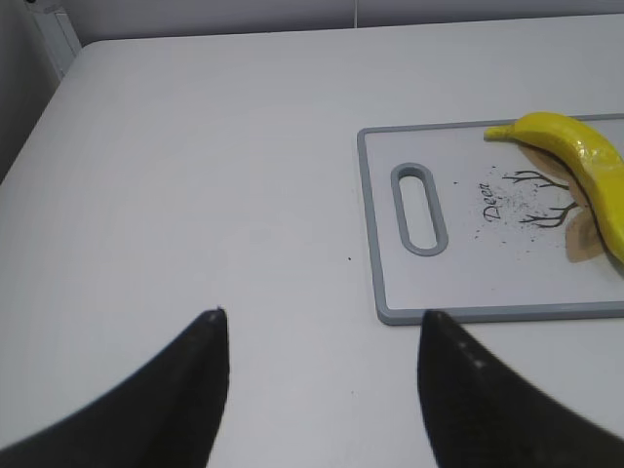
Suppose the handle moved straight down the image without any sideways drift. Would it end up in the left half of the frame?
no

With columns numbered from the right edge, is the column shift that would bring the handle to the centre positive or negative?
positive

